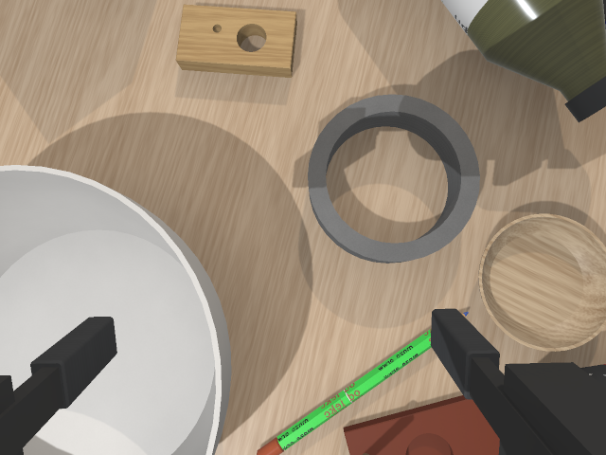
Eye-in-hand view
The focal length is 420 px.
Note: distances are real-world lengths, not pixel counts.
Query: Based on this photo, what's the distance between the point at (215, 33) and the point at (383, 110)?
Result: Around 117 millimetres
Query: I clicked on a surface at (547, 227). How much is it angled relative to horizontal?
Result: Around 47 degrees
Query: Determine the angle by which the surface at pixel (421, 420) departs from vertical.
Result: Around 90 degrees
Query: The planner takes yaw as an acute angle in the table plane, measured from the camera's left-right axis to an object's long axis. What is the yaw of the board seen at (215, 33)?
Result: Around 5 degrees
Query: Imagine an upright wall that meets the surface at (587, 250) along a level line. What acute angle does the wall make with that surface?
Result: Around 40 degrees
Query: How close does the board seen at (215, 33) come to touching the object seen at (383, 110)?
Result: Around 44 millimetres
